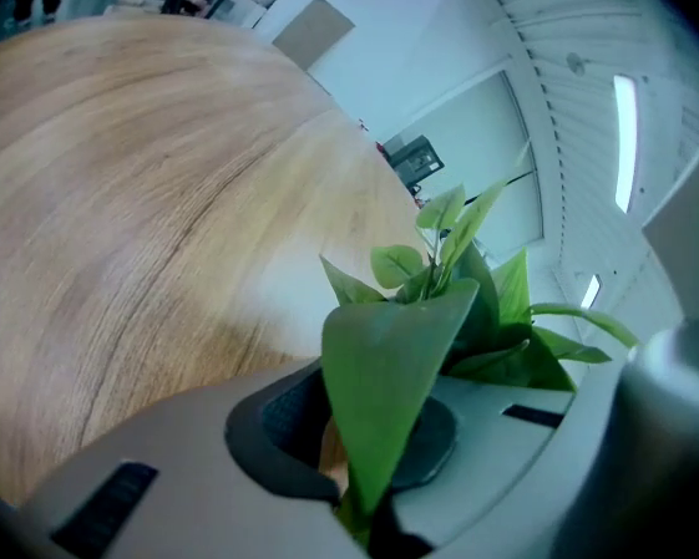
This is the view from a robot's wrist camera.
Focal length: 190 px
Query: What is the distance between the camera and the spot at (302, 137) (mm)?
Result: 276 mm
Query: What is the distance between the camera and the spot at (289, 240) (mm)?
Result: 186 mm
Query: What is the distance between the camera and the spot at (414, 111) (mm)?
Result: 1905 mm
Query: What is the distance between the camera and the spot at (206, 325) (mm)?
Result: 106 mm
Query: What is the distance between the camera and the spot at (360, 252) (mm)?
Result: 292 mm
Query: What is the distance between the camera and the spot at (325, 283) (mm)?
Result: 210 mm
